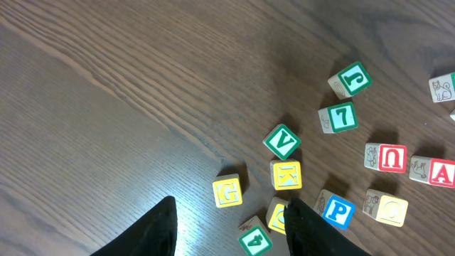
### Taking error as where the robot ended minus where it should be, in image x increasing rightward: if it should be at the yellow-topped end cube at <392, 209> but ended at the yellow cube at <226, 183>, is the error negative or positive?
negative

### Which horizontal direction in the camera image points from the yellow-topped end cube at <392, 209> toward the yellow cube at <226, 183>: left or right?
left

